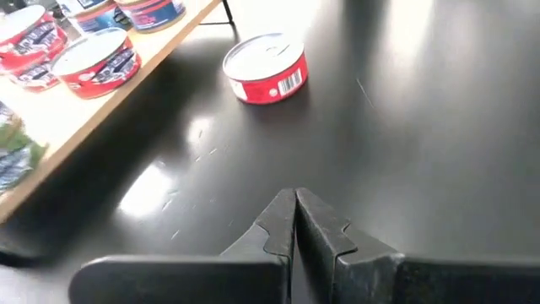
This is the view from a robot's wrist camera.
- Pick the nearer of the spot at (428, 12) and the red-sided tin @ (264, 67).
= red-sided tin @ (264, 67)
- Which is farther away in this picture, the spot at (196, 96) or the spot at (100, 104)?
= spot at (196, 96)
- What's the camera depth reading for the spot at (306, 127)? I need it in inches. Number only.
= 9.7
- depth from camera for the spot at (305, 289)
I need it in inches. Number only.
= 6.4
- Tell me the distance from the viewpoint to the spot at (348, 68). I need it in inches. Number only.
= 11.1
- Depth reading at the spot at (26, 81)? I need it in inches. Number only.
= 12.3
